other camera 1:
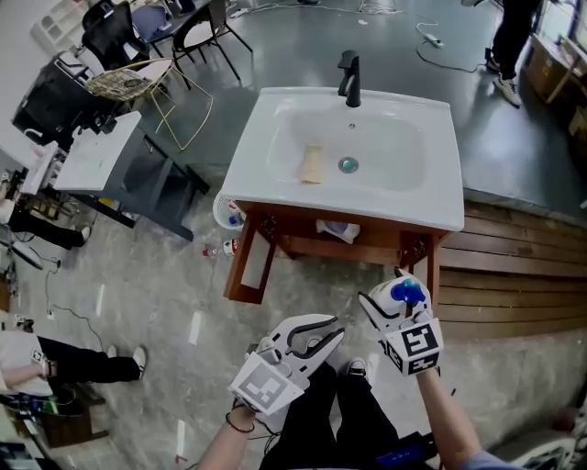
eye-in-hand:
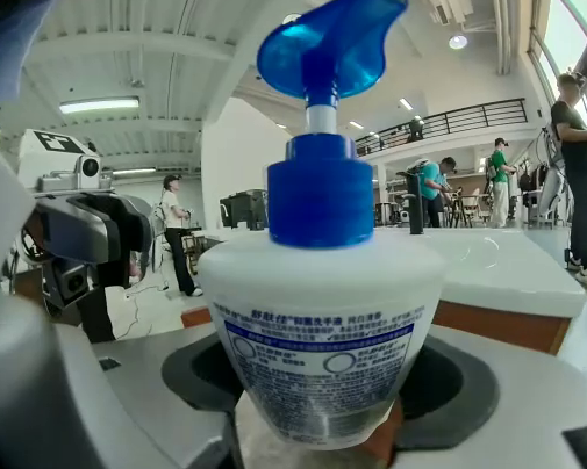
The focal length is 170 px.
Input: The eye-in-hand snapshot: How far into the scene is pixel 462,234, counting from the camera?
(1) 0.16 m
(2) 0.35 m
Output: 2
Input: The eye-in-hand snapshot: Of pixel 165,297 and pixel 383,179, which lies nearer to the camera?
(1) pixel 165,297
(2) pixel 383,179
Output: 1
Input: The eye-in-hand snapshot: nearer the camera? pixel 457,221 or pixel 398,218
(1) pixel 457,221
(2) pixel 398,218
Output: 1
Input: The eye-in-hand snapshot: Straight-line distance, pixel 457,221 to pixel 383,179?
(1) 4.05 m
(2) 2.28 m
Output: 1
